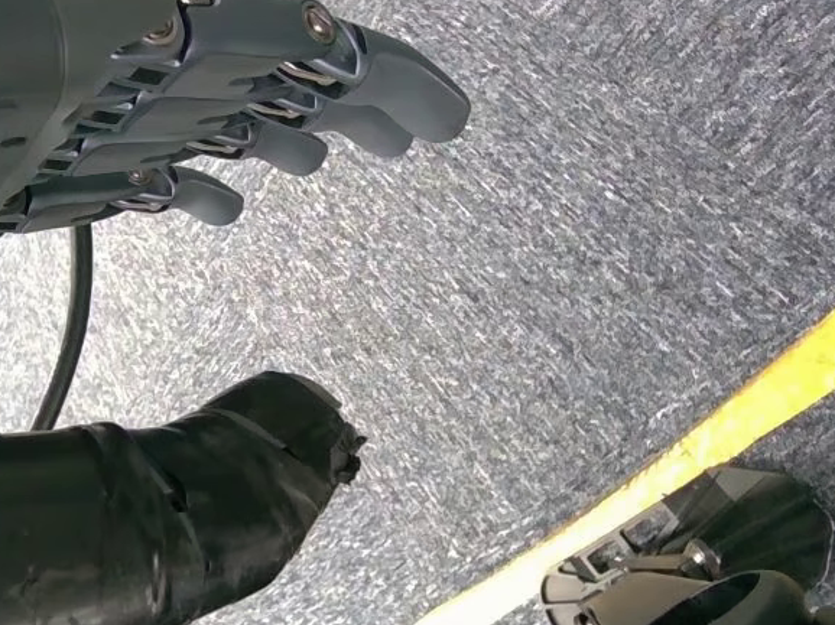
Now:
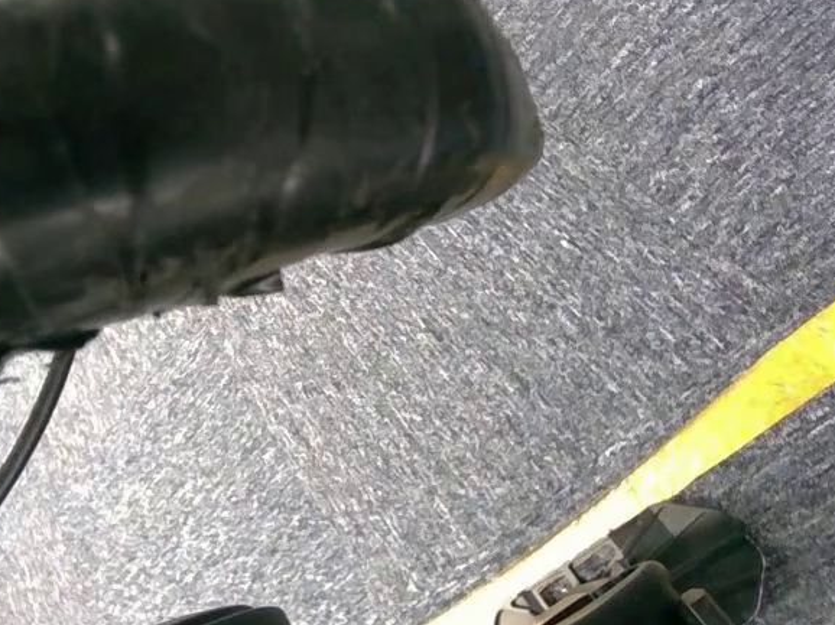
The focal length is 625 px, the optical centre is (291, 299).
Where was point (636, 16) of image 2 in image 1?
out of view
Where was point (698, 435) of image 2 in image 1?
[759, 395]
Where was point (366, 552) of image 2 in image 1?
[404, 518]
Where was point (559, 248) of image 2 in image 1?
[604, 200]
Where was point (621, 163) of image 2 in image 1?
[673, 105]
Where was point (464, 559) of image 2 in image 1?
[507, 524]
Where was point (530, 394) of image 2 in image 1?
[574, 356]
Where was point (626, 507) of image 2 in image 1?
[680, 471]
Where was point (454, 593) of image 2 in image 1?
[497, 559]
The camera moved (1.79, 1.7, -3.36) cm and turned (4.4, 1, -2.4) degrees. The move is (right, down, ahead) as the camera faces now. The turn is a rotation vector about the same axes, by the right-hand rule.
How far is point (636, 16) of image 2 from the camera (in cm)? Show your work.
Same point in image 1: out of view, so can't triangulate
Estimated depth ≈ 65.2 cm
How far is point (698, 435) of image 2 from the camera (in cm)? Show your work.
Same point in image 1: (759, 395)
Lens distortion: small
With the camera's turn undone = (759, 395) rotated by (-4.4, -1, 2.4) degrees = (744, 463)
Disparity in x = 744 − 698 = 46 px
Pixels from centre = 744 − 291 = 453 px
Depth = (focal length × move right − pixels from centre × move ahead) ÷ disparity = (625 × 1.79 − 453 × (-3.36)) ÷ 46 = (1118.75 − (-1522.08)) ÷ 46 = 2640.83 ÷ 46 = 57.4 cm
